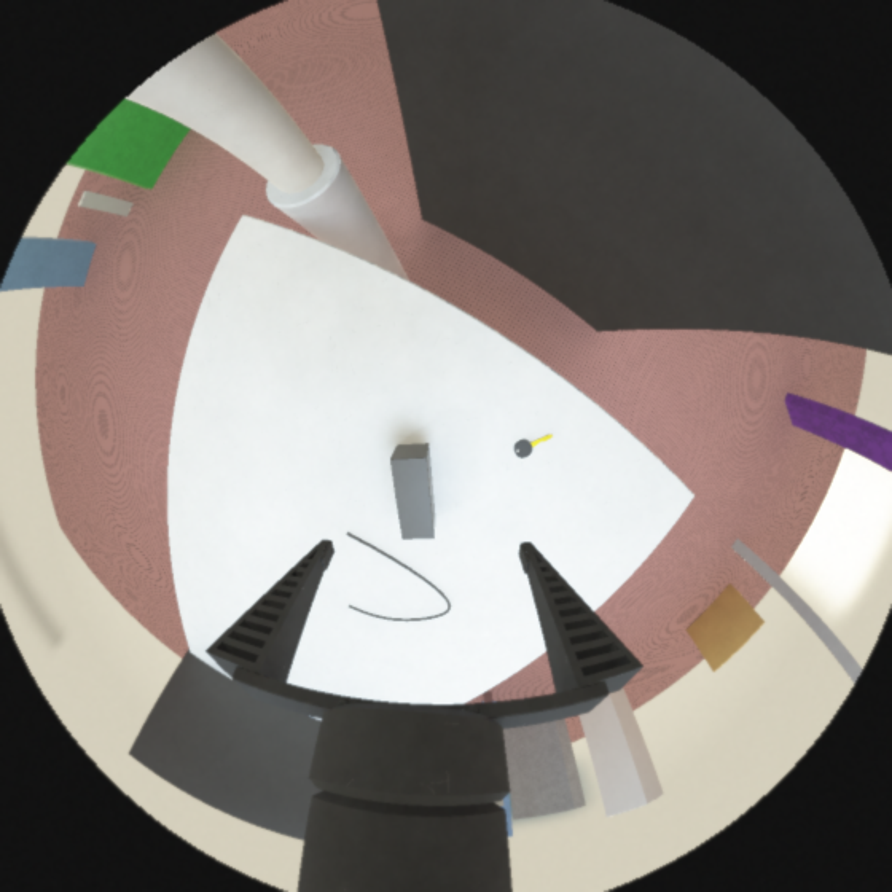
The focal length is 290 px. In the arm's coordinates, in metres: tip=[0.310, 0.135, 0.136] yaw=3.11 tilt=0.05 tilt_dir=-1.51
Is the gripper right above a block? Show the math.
Block: pixel (413, 491)
Where the gripper would land: (434, 447)
Offset right in the picture ≈ -0.019 m
Offset up in the picture ≈ -0.029 m
Picture right, in the arm's axes = (cos(yaw), sin(yaw)) = (cos(3.11), sin(3.11)) = (-1.000, 0.032)
Picture up, in the arm's axes = (-sin(yaw), cos(yaw)) = (-0.032, -1.000)
Move = offset right × picture right + offset up × picture up = -0.019 × (-1.000, 0.032) + (-0.029) × (-0.032, -1.000) = (0.020, 0.028) m
New position = tip + move = (0.310, 0.135) + (0.020, 0.028) = (0.330, 0.163) m
Length of the move = √(0.020² + 0.028²) = 0.034 m
Lined up (within 0.02 m)? 0.034 ≥ 0.02, so no
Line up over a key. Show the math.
Key: pixel (528, 446)
Where the gripper would land: (434, 447)
Offset right in the picture ≈ 0.098 m
Offset up in the picture ≈ 0.002 m
Picture right, in the arm's axes = (cos(yaw), sin(yaw)) = (cos(3.11), sin(3.11)) = (-1.000, 0.032)
Picture up, in the arm's axes = (-sin(yaw), cos(yaw)) = (-0.032, -1.000)
Move = offset right × picture right + offset up × picture up = 0.098 × (-1.000, 0.032) + 0.002 × (-0.032, -1.000) = (-0.098, 0.001) m
New position = tip + move = (0.310, 0.135) + (-0.098, 0.001) = (0.212, 0.136) m
Length of the move = √((-0.098)² + 0.001²) = 0.098 m
Lined up already (within 0.02 m)? 0.098 ≥ 0.02, so no
